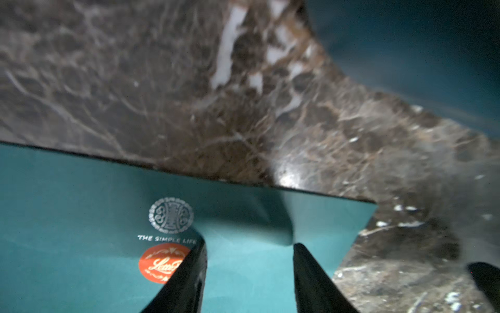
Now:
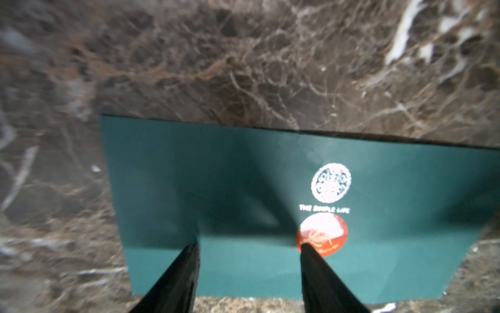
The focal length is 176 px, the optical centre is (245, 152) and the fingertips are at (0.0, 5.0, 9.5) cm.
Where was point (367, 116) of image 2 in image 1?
[202, 142]
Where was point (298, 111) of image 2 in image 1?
[114, 127]
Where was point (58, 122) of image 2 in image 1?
out of view
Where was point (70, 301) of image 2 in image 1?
out of view
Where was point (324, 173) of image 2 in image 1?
[162, 206]
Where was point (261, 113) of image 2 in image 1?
[65, 125]
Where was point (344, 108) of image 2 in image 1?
[172, 130]
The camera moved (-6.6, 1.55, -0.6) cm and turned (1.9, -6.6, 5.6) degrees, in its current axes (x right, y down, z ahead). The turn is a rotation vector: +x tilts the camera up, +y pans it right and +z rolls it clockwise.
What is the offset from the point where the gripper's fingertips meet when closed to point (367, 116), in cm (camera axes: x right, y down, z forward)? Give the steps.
Same point in image 1: (202, 142)
Lens distortion: small
With the camera's turn undone = (202, 142) rotated by (-1.9, 6.6, -5.6) degrees = (223, 151)
Shift in x = 223 − 367 = -144 px
Pixels from centre = 223 − 245 = -22 px
Depth = (focal length × move right − pixels from centre × move ahead) / shift = (176 × (-6.6) − (-22) × (-0.6)) / (-144) = (-1161.6 − 13.2) / (-144) = -1174.8 / (-144) = 8.2 cm
Right of the camera ≈ 5.8 cm
Down from the camera ≈ -1.5 cm
Offset = (right, down, depth) − fingertips = (5.8, -1.5, 8.2) − (0.0, 5.0, 9.5) = (5.8, -6.5, -1.3) cm
Between the fingers? no
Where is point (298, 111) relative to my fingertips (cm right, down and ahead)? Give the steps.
Same point in image 1: (114, 127)
Lens distortion: small
With the camera's turn undone = (114, 127) rotated by (-1.9, 6.6, -5.6) degrees = (142, 145)
Shift in x = 142 − 298 = -156 px
Pixels from centre = 142 − 245 = -103 px
Depth = (focal length × move right − pixels from centre × move ahead) / shift = (176 × (-6.6) − (-103) × (-0.6)) / (-156) = (-1161.6 − 61.8) / (-156) = -1223.4 / (-156) = 7.8 cm
Right of the camera = (x − centre x) × depth / focal length = (298 − 245) × 7.8 / 176 = 2.3 cm
Down from the camera = (y − centre y) × depth / focal length = (111 − 152) × 7.8 / 176 = -1.8 cm
Offset = (right, down, depth) − fingertips = (2.3, -1.8, 7.8) − (0.0, 5.0, 9.5) = (2.3, -6.8, -1.7) cm
Between the fingers? no
